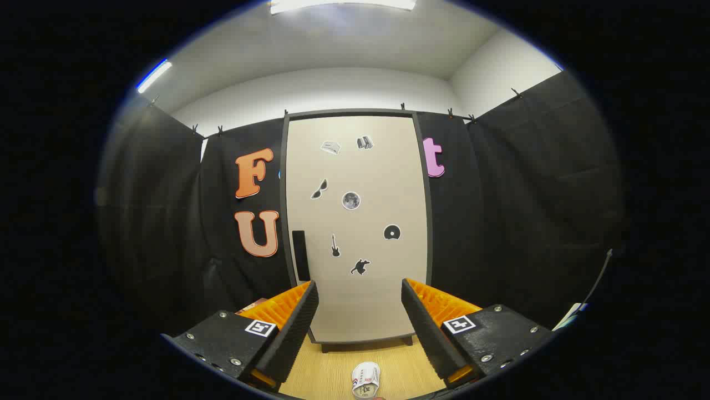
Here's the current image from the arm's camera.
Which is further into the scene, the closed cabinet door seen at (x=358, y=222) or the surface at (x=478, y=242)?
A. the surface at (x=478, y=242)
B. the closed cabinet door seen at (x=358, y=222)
A
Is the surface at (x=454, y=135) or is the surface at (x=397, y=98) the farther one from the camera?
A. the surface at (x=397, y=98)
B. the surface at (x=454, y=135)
A
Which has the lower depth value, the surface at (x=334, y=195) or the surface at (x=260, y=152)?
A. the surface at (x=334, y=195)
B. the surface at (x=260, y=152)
A
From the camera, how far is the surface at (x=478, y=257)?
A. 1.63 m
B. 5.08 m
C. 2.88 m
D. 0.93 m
D
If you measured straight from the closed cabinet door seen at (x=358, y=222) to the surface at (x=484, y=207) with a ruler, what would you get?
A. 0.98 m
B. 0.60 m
A
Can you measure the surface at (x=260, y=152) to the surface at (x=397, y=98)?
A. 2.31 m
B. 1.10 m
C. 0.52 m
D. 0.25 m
B
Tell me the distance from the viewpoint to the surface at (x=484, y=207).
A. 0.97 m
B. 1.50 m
A
